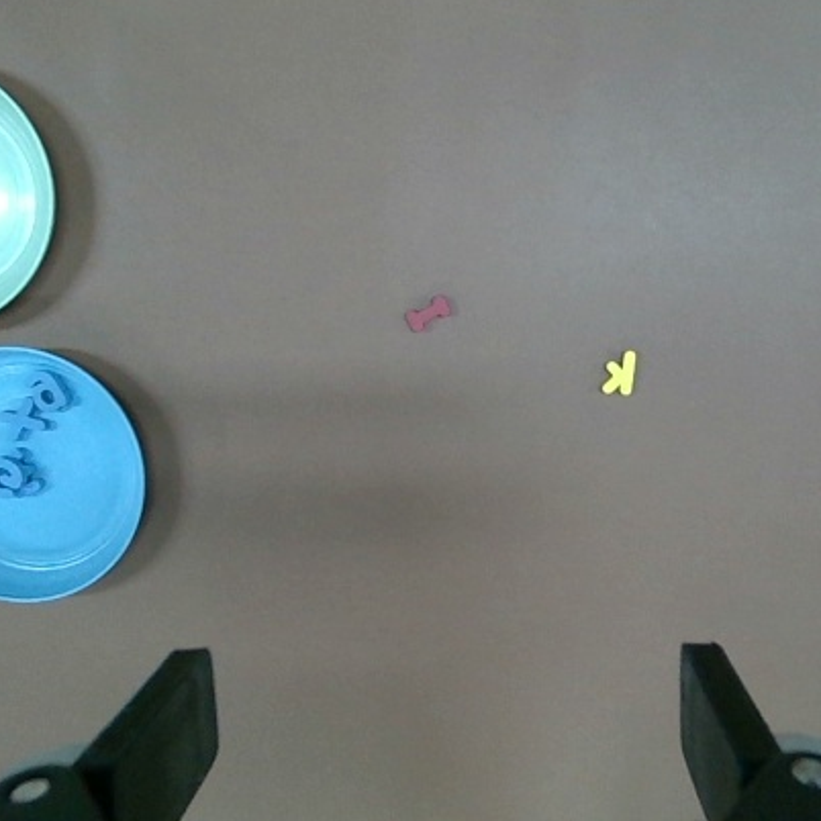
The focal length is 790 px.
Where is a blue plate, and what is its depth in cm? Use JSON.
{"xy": [15, 466], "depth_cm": 60.2}
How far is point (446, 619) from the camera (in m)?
0.625
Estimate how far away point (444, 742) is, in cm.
63.8
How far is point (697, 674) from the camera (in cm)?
13.5
